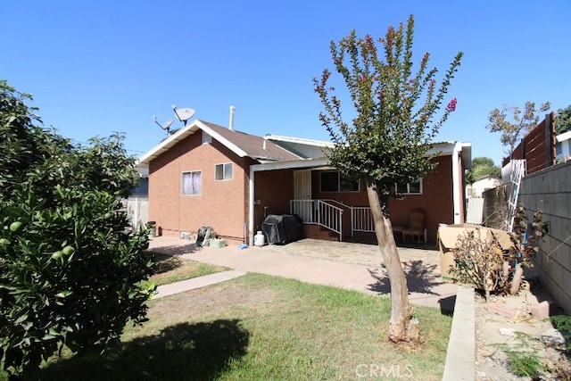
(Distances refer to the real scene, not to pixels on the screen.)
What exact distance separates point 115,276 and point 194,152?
35.4 feet

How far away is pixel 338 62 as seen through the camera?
400 centimetres

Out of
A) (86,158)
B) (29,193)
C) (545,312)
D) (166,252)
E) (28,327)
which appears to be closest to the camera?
(28,327)

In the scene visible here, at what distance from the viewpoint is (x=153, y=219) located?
47.3 feet

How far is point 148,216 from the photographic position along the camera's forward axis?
15.0 meters

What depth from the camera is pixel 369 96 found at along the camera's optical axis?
370 cm

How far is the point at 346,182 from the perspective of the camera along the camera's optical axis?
12617 millimetres

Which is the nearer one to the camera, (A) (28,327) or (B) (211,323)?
(A) (28,327)

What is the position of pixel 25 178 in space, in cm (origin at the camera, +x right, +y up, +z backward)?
(-359, 17, -404)

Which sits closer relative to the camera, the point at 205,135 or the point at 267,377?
the point at 267,377

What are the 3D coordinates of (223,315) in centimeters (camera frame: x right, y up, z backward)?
(-97, -196, -461)

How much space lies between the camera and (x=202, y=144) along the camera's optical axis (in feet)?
40.1

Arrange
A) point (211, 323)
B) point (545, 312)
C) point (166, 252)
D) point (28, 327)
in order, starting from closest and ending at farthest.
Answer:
point (28, 327) < point (545, 312) < point (211, 323) < point (166, 252)

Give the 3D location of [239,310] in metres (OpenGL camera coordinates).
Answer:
(-0.75, -1.96, -4.81)

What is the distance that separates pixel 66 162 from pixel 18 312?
187 inches

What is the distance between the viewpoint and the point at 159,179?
14086mm

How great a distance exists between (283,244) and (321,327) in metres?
6.92

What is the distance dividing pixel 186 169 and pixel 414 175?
1083 cm

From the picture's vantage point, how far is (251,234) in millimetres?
10828

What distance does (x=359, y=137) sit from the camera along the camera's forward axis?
383 cm

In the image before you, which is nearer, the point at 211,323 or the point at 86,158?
the point at 211,323

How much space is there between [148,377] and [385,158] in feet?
12.0

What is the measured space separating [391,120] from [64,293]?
3.68 metres
